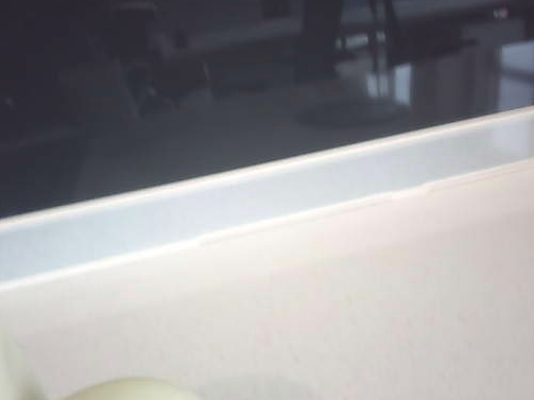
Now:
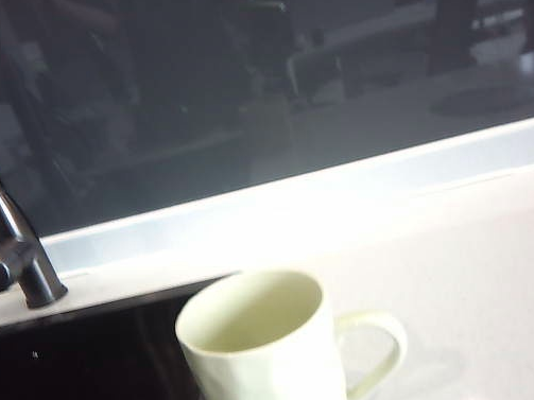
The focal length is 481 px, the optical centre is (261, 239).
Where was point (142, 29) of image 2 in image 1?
out of view
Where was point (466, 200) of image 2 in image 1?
[340, 231]
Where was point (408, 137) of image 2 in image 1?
[269, 148]
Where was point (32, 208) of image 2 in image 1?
out of view
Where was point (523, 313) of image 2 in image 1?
out of view
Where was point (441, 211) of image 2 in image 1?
[310, 247]
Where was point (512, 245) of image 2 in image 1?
[403, 301]
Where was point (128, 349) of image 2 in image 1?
out of view
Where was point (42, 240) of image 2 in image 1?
out of view
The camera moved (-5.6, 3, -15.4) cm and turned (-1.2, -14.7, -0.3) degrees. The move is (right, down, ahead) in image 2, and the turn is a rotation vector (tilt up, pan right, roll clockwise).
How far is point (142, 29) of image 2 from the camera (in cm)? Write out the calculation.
Same point in image 1: out of view, so can't triangulate
Depth: about 53.5 cm
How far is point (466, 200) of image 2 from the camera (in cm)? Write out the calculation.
Same point in image 1: (340, 231)
Lens distortion: small
Without the rotation = (340, 231) rotated by (1.2, 14.7, 0.3) degrees = (476, 221)
Parallax in y = 221 - 200 = 21 px
Pixels from centre = 221 - 239 = -18 px
Depth = (focal length * move down - pixels from centre * move ahead) / parallax = (481 * 3 - (-18) * (-15.4)) / 21 = (1443 - 277.2) / 21 = 1165.8 / 21 = 55.5 cm
